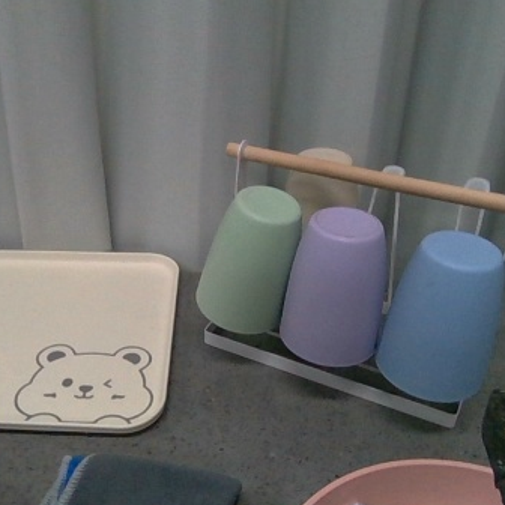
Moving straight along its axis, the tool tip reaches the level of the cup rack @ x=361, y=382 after 12.2 in.
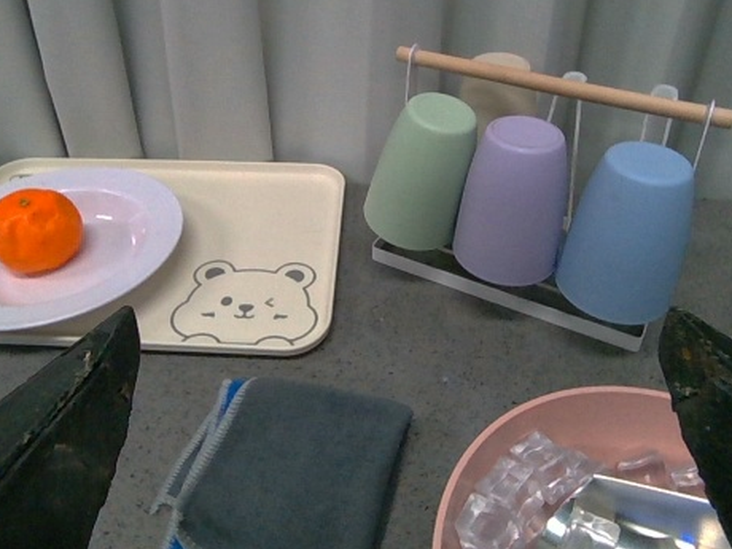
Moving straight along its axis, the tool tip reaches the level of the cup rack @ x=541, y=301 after 12.1 in.
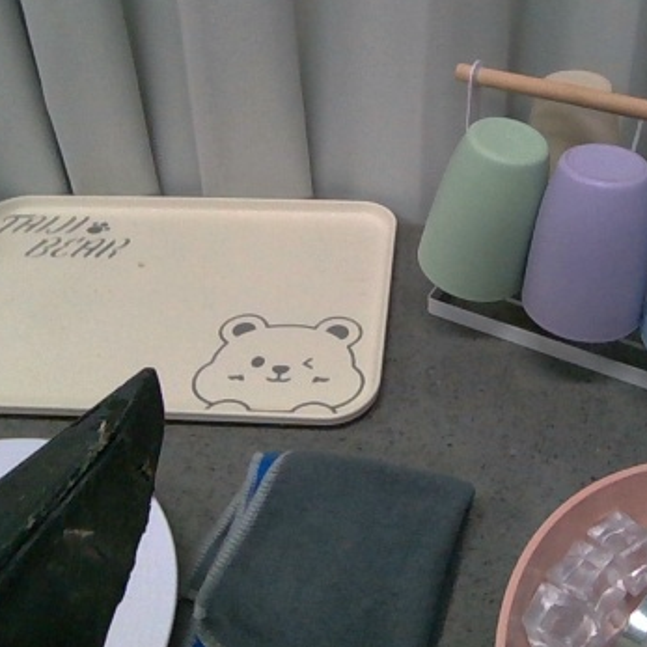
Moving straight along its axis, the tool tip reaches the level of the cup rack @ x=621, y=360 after 12.2 in.
